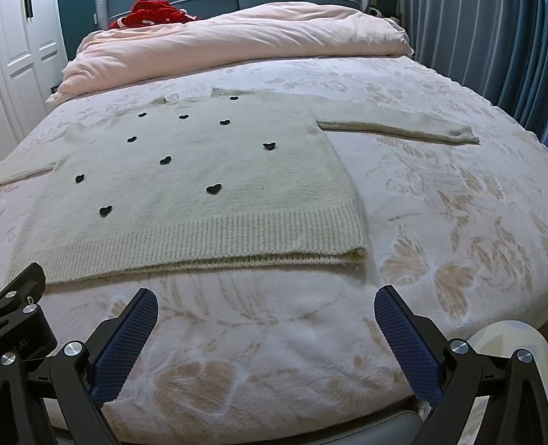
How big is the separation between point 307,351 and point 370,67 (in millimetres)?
1112

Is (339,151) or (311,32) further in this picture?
(311,32)

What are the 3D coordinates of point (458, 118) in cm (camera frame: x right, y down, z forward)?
(52.1, -28.7, 58.8)

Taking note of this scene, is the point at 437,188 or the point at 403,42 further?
the point at 403,42

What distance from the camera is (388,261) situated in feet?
0.855

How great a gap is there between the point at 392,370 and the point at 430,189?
0.882ft

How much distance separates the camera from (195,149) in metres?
0.406

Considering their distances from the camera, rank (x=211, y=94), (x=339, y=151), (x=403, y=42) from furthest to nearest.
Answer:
(x=403, y=42) > (x=211, y=94) > (x=339, y=151)

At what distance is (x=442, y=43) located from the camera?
4.087ft

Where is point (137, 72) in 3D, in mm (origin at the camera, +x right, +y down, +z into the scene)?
(-490, -540, 776)

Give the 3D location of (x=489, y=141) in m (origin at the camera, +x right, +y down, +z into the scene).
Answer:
(0.541, -0.197, 0.493)

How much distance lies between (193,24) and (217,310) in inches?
50.46

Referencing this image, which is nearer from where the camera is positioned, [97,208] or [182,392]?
[182,392]

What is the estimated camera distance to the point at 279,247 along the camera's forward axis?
26.4cm

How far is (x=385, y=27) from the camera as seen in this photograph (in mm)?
1126

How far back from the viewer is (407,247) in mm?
273

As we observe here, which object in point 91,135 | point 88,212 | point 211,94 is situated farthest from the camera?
point 211,94

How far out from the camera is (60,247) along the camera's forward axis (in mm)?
258

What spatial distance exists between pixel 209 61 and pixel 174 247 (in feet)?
2.815

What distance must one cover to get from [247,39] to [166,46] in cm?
30.7

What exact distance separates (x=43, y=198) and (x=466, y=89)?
4.540ft

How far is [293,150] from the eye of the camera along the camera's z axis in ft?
1.292

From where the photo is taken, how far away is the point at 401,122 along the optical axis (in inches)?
20.01
